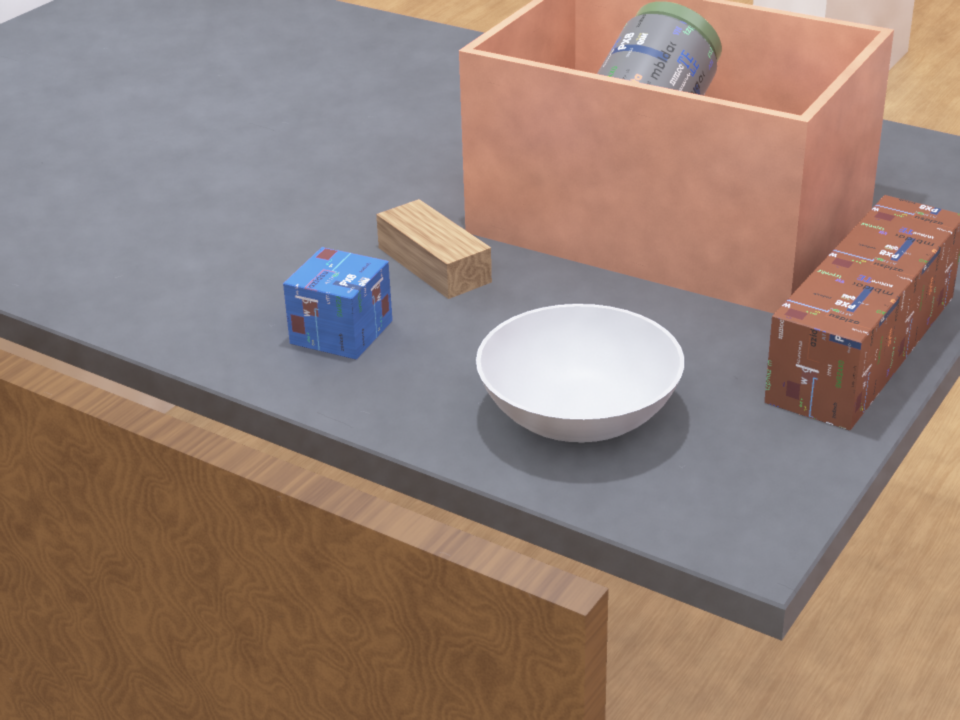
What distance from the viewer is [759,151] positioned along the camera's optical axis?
3.916 feet

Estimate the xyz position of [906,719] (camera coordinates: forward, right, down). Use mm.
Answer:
(1762, 477, 402)

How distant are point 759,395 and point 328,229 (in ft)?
1.428

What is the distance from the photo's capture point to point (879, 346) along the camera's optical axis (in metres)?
1.126

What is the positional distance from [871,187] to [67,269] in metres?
0.700

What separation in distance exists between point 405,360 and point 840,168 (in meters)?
0.385

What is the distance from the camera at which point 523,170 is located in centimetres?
131.8

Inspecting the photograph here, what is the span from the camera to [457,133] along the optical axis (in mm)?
1553

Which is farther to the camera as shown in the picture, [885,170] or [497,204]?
[885,170]

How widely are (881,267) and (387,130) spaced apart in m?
0.578

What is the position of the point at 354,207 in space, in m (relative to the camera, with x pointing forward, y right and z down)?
(1.430, -0.114, -0.138)

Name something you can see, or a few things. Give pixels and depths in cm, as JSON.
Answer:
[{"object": "block", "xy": [434, 248], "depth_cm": 129.6}]

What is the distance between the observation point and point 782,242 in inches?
48.16

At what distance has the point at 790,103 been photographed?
1376mm

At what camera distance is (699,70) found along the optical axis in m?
1.294

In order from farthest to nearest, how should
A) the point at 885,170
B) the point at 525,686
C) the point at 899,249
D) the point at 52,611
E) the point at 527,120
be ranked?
the point at 885,170 → the point at 527,120 → the point at 899,249 → the point at 52,611 → the point at 525,686

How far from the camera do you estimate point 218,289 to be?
1315 mm

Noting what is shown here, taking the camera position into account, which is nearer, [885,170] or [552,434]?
[552,434]
